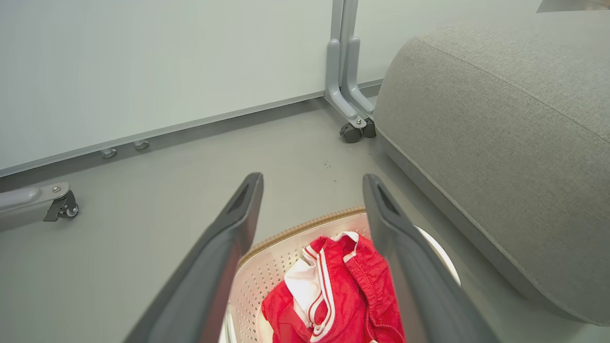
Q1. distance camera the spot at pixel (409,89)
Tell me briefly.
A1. 49.1 cm from the camera.

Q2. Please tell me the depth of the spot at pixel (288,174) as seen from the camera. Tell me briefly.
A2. Estimated at 65.9 cm.

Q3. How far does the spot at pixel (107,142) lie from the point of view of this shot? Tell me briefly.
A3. Its depth is about 62.7 cm.

